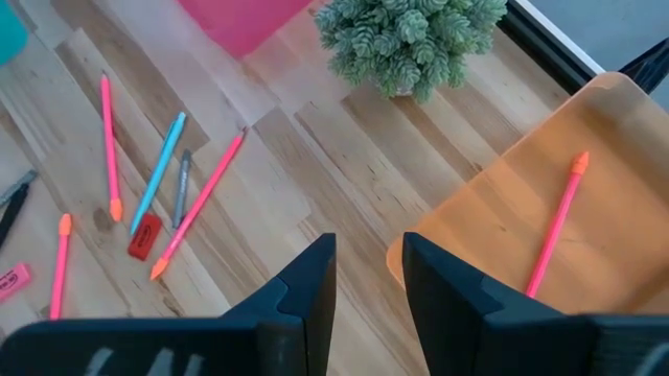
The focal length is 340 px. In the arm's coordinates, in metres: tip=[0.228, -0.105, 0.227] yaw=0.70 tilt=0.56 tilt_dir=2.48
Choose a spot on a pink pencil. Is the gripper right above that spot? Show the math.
Pink pencil: pixel (555, 235)
Spot straight below the gripper: (382, 250)
Gap right in the picture ≈ 0.166 m
Gap up in the picture ≈ 0.013 m
Picture right, in the arm's axes = (cos(yaw), sin(yaw)) = (cos(0.70), sin(0.70)) = (0.765, 0.644)
Picture up, in the arm's axes = (-sin(yaw), cos(yaw)) = (-0.644, 0.765)
Move = gap right × picture right + gap up × picture up = 0.166 × (0.765, 0.644) + 0.013 × (-0.644, 0.765) = (0.119, 0.117) m
Target = tip + move = (0.228, -0.105) + (0.119, 0.117) = (0.347, 0.012) m
Length of the move = √(0.119² + 0.117²) = 0.167 m
Lined up (within 0.02 m)? 0.167 ≥ 0.02, so no
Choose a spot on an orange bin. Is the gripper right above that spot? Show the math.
Orange bin: pixel (491, 198)
Spot straight below the gripper: (382, 250)
Gap right in the picture ≈ 0.111 m
Gap up in the picture ≈ 0.050 m
Picture right, in the arm's axes = (cos(yaw), sin(yaw)) = (cos(0.70), sin(0.70)) = (0.765, 0.644)
Picture up, in the arm's axes = (-sin(yaw), cos(yaw)) = (-0.644, 0.765)
Move = gap right × picture right + gap up × picture up = 0.111 × (0.765, 0.644) + 0.050 × (-0.644, 0.765) = (0.053, 0.110) m
Target = tip + move = (0.228, -0.105) + (0.053, 0.110) = (0.281, 0.005) m
Length of the move = √(0.053² + 0.110²) = 0.122 m
Lined up (within 0.02 m)? 0.122 ≥ 0.02, so no
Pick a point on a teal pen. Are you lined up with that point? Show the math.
Teal pen: pixel (159, 173)
Spot straight below the gripper: (382, 250)
Gap right in the picture ≈ -0.245 m
Gap up in the picture ≈ 0.083 m
Picture right, in the arm's axes = (cos(yaw), sin(yaw)) = (cos(0.70), sin(0.70)) = (0.765, 0.644)
Picture up, in the arm's axes = (-sin(yaw), cos(yaw)) = (-0.644, 0.765)
Move = gap right × picture right + gap up × picture up = -0.245 × (0.765, 0.644) + 0.083 × (-0.644, 0.765) = (-0.241, -0.094) m
Target = tip + move = (0.228, -0.105) + (-0.241, -0.094) = (-0.013, -0.199) m
Length of the move = √((-0.241)² + (-0.094)²) = 0.259 m
Lined up (within 0.02 m)? 0.259 ≥ 0.02, so no
